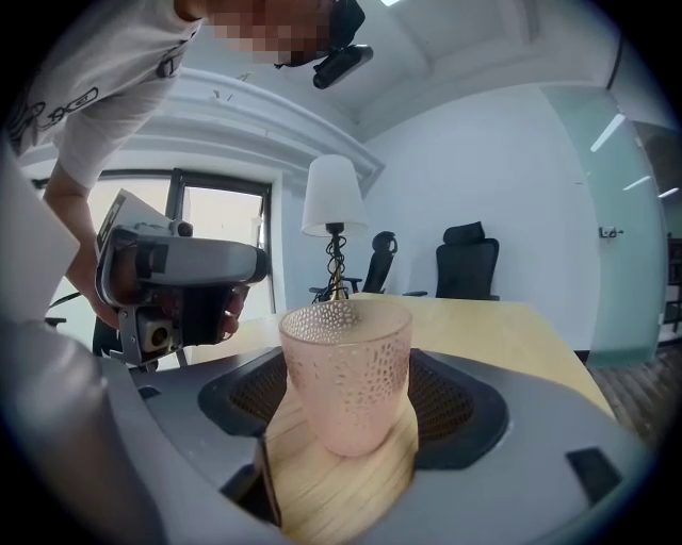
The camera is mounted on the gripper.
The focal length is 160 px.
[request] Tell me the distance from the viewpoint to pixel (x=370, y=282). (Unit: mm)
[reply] About 1134 millimetres from the camera.
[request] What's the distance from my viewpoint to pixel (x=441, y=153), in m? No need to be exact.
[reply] It's 1.17 metres away.
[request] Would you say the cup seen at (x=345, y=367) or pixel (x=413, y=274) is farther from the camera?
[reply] Pixel (x=413, y=274), by depth.
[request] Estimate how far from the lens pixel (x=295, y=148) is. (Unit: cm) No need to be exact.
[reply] Looks like 127 centimetres.
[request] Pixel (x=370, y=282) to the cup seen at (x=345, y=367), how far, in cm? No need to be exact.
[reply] About 109 centimetres, straight-line.
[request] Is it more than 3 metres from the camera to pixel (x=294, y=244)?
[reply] no
